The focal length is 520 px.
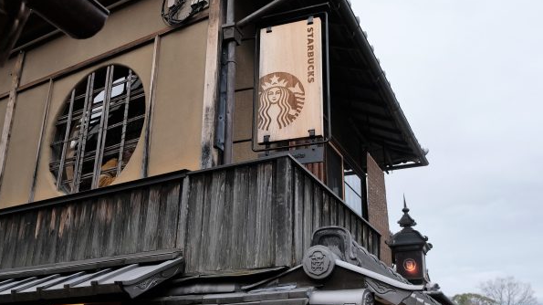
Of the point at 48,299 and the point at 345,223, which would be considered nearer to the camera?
the point at 48,299

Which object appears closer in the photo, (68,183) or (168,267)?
(168,267)

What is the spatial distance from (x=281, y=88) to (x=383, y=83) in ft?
14.0

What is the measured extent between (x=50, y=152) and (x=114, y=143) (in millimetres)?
1183

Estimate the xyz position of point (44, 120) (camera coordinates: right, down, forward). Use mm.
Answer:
(-4309, -616, 9984)

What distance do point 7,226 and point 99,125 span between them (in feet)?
7.74

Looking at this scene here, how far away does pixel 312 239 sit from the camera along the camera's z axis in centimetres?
618

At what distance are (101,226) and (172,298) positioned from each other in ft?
6.96

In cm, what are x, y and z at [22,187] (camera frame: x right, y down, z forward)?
(-462, 65, 978)

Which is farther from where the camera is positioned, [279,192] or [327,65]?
[327,65]

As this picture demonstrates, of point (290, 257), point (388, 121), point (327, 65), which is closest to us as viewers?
point (290, 257)

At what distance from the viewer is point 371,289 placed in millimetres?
5291

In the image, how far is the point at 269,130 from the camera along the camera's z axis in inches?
294

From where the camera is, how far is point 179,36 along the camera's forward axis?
8.54 metres

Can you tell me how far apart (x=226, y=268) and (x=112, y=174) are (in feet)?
11.6

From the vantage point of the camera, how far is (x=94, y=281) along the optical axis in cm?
595

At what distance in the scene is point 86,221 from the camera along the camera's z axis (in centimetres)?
803

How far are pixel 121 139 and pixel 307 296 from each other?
4.76 meters

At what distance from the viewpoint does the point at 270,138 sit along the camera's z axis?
24.3 ft

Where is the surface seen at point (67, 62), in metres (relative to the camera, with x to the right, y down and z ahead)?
(-3.93, -1.74, 10.14)

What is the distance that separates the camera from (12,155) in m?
10.3

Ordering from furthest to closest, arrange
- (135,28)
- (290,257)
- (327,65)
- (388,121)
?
1. (388,121)
2. (135,28)
3. (327,65)
4. (290,257)

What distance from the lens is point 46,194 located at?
9315 mm
